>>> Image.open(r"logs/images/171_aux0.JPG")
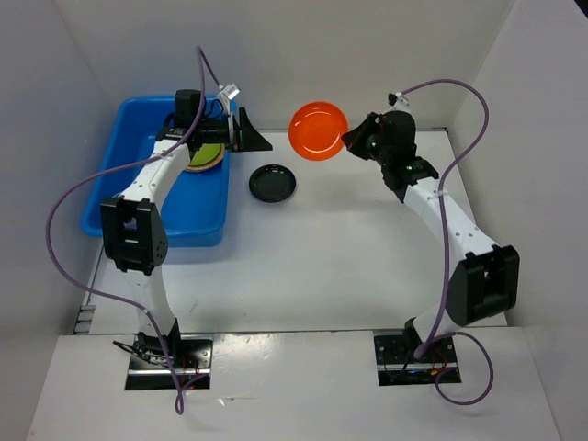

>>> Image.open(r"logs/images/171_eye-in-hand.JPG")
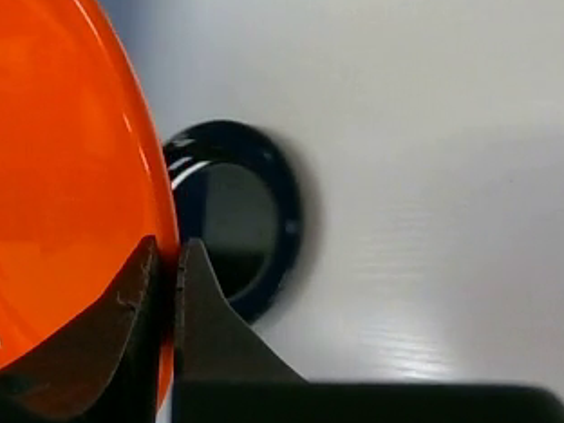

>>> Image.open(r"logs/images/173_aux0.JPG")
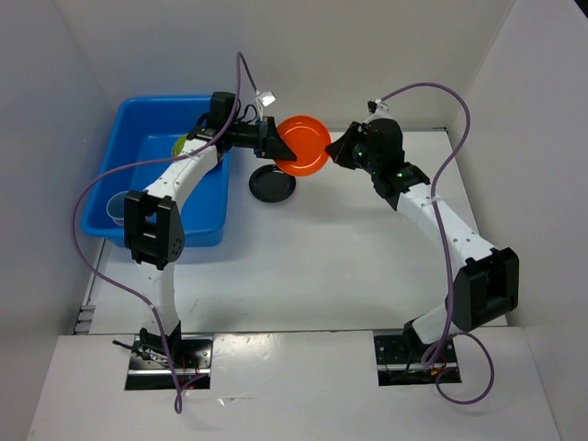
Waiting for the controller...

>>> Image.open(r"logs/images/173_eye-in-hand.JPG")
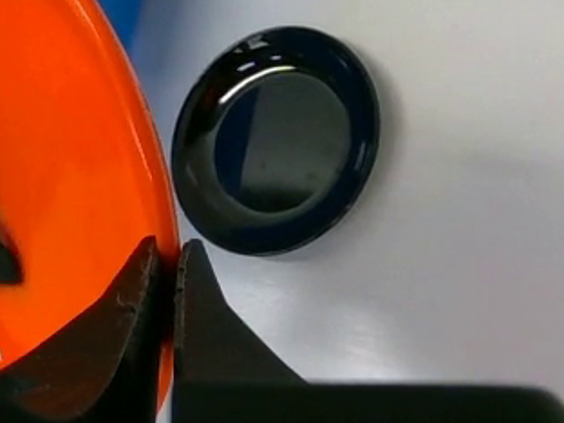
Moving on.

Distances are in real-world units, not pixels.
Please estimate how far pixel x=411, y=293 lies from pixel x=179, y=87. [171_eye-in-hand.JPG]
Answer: Around 9.3 inches, point to point.
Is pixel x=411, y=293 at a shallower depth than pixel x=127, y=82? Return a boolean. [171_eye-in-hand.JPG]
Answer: False
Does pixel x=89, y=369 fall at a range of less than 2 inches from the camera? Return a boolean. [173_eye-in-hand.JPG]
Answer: False
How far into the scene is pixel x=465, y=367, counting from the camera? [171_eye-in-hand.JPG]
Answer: Close to 15.3 inches.
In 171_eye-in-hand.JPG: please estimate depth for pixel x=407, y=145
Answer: I'd say 16.9 inches.
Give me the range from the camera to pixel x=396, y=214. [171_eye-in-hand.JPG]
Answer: The depth is 16.7 inches.
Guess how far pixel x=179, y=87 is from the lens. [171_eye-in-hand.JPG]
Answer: Looks like 20.9 inches.
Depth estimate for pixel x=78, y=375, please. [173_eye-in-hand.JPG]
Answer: 3.1 inches.
